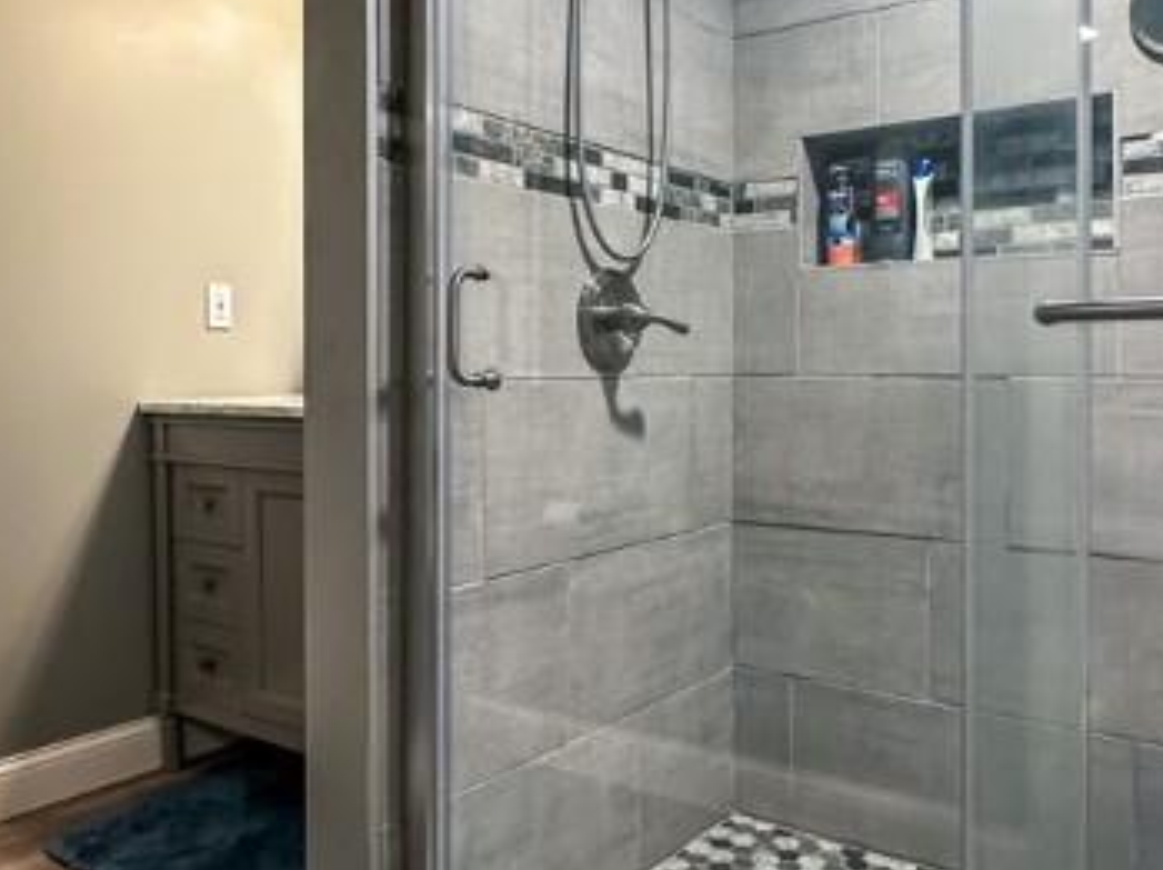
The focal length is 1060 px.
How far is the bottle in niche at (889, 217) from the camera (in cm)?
210.7
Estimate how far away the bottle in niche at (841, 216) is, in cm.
215.6
